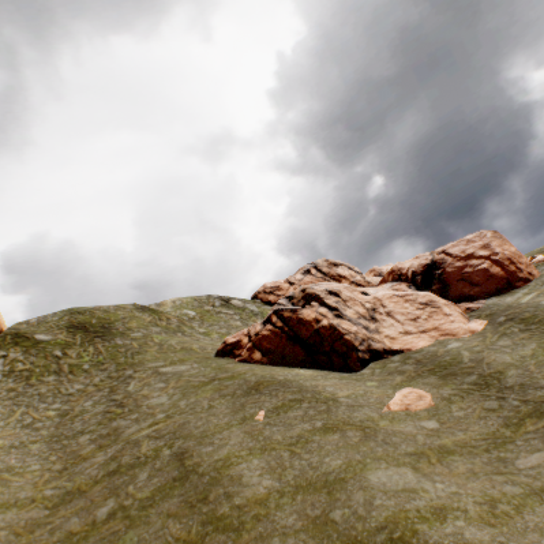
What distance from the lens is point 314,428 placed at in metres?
18.1

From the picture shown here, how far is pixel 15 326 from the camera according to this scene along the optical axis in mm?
42914

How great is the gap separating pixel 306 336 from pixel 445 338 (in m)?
9.02

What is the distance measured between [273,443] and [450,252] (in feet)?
81.7

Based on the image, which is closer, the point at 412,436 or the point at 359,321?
the point at 412,436

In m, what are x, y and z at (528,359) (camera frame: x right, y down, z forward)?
(12.60, 4.35, 20.01)

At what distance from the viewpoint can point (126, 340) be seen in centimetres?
3840

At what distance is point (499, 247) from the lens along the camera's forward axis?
1310 inches

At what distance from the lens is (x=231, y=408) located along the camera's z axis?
22276 millimetres

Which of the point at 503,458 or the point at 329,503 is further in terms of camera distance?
the point at 503,458

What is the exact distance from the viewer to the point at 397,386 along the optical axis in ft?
72.4

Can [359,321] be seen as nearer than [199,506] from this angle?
No

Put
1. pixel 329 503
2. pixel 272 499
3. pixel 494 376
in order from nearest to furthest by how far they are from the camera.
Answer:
1. pixel 329 503
2. pixel 272 499
3. pixel 494 376

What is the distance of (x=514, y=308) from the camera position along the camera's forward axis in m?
26.8

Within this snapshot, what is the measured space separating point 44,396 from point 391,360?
23.5 m

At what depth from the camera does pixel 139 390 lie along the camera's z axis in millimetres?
28594

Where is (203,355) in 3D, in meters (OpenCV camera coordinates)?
(-5.15, 6.63, 34.17)

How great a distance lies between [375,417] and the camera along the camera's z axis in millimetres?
18534

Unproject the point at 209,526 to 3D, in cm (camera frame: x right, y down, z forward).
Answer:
(-194, 810, 1349)

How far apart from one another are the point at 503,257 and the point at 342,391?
19062 mm

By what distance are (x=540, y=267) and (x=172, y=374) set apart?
94.3 feet

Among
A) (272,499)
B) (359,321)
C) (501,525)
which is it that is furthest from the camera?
(359,321)

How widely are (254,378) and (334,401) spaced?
5993 mm
